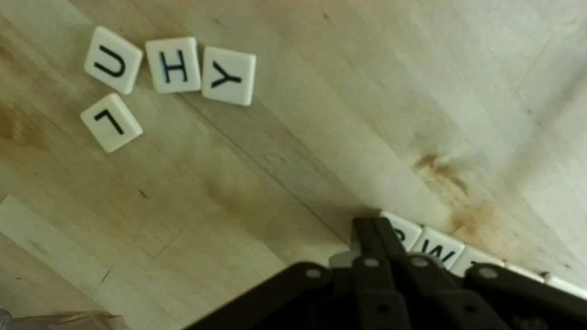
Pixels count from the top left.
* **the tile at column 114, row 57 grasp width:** 2.0 cm
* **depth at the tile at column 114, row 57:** 15.5 cm
